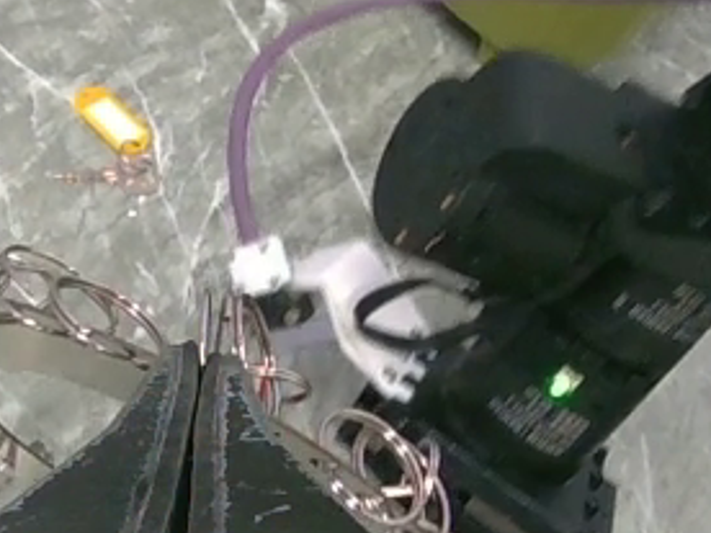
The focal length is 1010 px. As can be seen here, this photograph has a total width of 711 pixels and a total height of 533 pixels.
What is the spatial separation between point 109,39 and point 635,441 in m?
0.348

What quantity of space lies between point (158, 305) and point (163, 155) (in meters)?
0.089

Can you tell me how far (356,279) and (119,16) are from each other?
265 mm

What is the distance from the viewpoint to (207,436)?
0.106 m

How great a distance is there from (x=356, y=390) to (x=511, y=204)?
216 millimetres

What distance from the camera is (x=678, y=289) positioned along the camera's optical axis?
1.033 ft

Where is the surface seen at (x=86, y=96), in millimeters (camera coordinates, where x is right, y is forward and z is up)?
(-142, 519, 90)

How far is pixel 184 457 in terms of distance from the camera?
10.2 cm

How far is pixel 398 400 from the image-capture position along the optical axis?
361 millimetres

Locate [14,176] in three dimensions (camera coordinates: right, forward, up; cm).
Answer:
(-16.9, 48.4, 4.5)

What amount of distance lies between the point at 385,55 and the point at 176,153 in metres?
0.153

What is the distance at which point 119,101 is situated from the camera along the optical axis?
524mm

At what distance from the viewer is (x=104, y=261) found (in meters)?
0.477

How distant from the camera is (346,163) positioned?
1.818 ft

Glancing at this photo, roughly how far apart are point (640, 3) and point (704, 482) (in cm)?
25.6

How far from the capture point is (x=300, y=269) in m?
0.379

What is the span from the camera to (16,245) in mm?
462

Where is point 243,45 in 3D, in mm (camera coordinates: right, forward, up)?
(-65, 574, 127)
